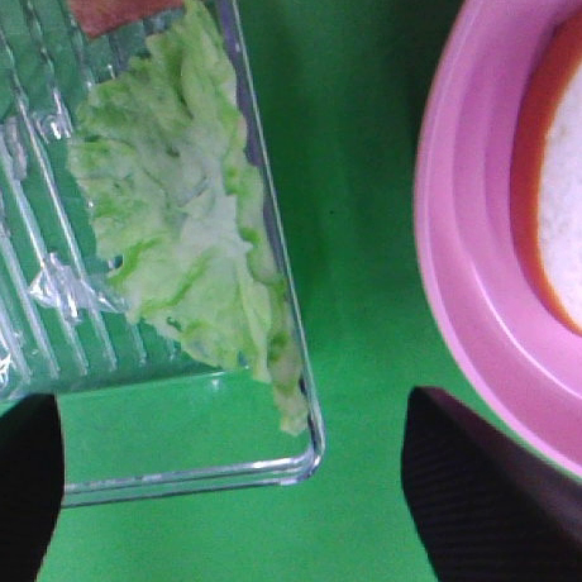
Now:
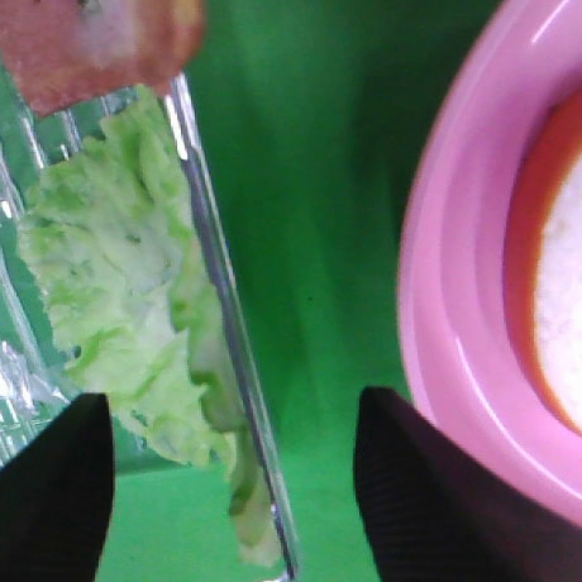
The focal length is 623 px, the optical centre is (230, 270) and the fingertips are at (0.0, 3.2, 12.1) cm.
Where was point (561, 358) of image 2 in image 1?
[560, 257]
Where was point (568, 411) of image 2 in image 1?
[567, 308]
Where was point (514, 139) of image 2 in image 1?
[522, 54]
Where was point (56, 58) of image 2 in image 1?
out of view
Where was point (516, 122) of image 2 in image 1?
[525, 38]
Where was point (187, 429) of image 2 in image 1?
[218, 334]
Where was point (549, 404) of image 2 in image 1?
[549, 302]
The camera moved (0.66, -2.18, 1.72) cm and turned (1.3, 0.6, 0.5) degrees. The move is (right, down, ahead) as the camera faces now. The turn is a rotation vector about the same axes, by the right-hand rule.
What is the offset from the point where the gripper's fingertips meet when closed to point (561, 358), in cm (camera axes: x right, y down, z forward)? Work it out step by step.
In image 1: (560, 257)
Lens distortion: small
With the camera's turn undone = (560, 257) rotated by (-1.3, -0.6, -0.5) degrees = (552, 268)
Shift in y = 268 - 358 = -90 px
Pixels from centre = 268 - 270 = -2 px
Depth = (focal length * move down - pixels from centre * move ahead) / shift = (623 * (-2.18) - (-2) * 1.72) / (-90) = (-1358.14 - (-3.44)) / (-90) = -1354.7 / (-90) = 15.1 cm
Right of the camera = (x - centre x) * depth / focal length = (561 - 230) * 15.1 / 623 = 8.0 cm
Down from the camera = (y - centre y) * depth / focal length = (358 - 270) * 15.1 / 623 = 2.1 cm
Offset = (right, down, depth) - fingertips = (8.0, 2.1, 15.1) - (0.0, 3.2, 12.1) = (8.0, -1.1, 3.0) cm
Is that point where the fingertips would close? no
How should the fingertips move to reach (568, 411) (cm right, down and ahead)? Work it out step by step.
In image 1: (567, 308)
Lens distortion: small
With the camera's turn undone = (567, 308) rotated by (-1.3, -0.6, -0.5) degrees = (560, 319)
Shift in y = 319 - 411 = -92 px
Pixels from centre = 319 - 270 = 49 px
Depth = (focal length * move down - pixels from centre * move ahead) / shift = (623 * (-2.18) - 49 * 1.72) / (-92) = (-1358.14 - 84.28) / (-92) = -1442.42 / (-92) = 15.7 cm
Right of the camera = (x - centre x) * depth / focal length = (568 - 230) * 15.7 / 623 = 8.5 cm
Down from the camera = (y - centre y) * depth / focal length = (411 - 270) * 15.7 / 623 = 3.6 cm
Offset = (right, down, depth) - fingertips = (8.5, 3.6, 15.7) - (0.0, 3.2, 12.1) = (8.5, 0.4, 3.6) cm
Is that point where the fingertips would close? no
